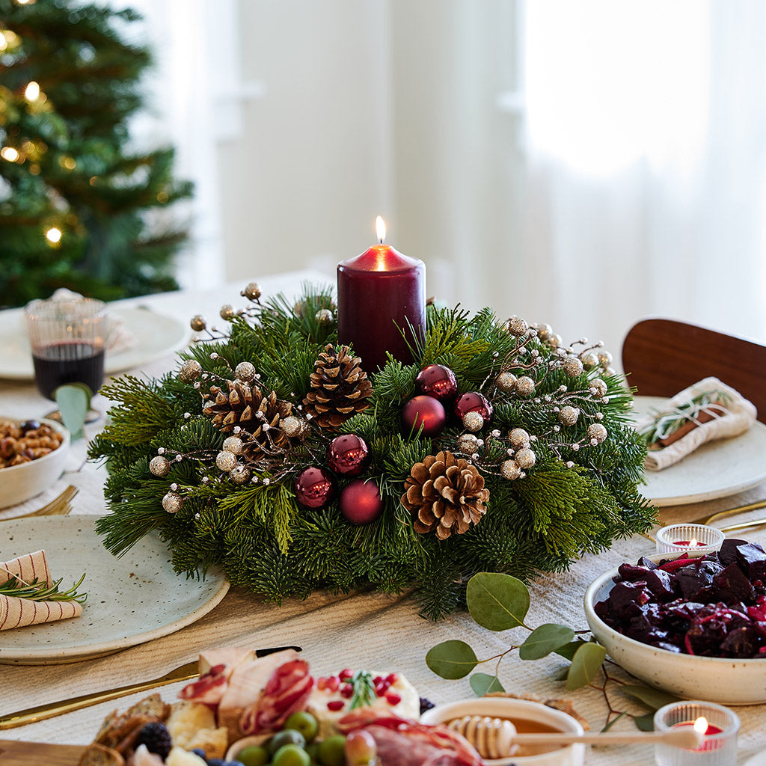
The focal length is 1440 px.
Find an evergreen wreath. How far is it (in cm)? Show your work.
Pixel: (373, 455)
Edges: (90, 451), (641, 455)
Size in the image = √((641 − 90)² + (455 − 451)²) = 551 px
True size ≈ 44.4 cm
Depth = focal length × true size / size in the image = 1440 × 44.4 / 551 = 116.0 cm
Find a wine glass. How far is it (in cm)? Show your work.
Pixel: (67, 343)
Edges: (64, 300), (87, 421)
Size in the image = √((87 − 64)² + (421 − 300)²) = 123 px
True size ≈ 13.3 cm
Depth = focal length × true size / size in the image = 1440 × 13.3 / 123 = 155.7 cm
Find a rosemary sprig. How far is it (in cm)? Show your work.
Pixel: (680, 415)
Edges: (641, 435), (725, 392)
Size in the image = √((725 − 641)² + (435 − 392)²) = 94 px
True size ≈ 9.4 cm
Depth = focal length × true size / size in the image = 1440 × 9.4 / 94 = 144.0 cm
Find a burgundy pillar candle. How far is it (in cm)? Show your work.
Pixel: (381, 304)
Edges: (378, 368), (382, 219)
Size in the image = √((382 − 378)² + (368 − 219)²) = 149 px
True size ≈ 12.4 cm
Depth = focal length × true size / size in the image = 1440 × 12.4 / 149 = 119.8 cm
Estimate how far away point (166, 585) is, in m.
1.20
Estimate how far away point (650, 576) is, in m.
1.07
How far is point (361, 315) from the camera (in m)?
1.21
